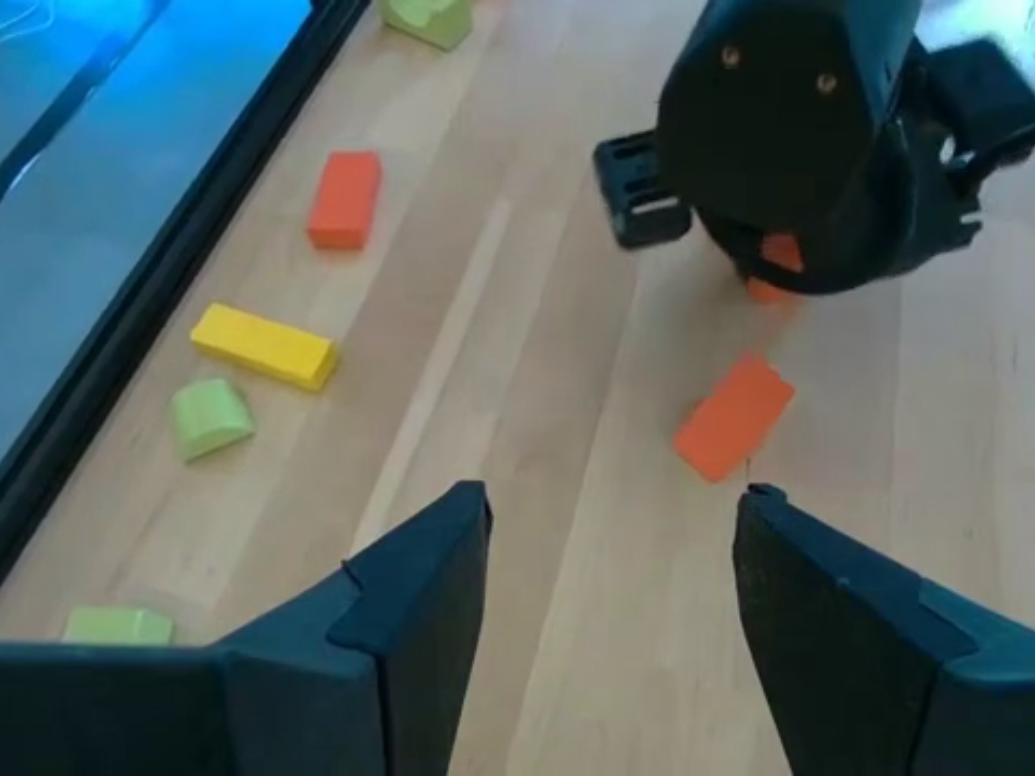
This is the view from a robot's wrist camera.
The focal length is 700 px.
> If the yellow block at <259, 343> were pushed directly toward the centre of the photo, which way would it move in the image, left or right?
Right.
> To push the yellow block at <259, 343> off the farther of the photo's left and right edges, which side of it do I poke, right or left?
Left.
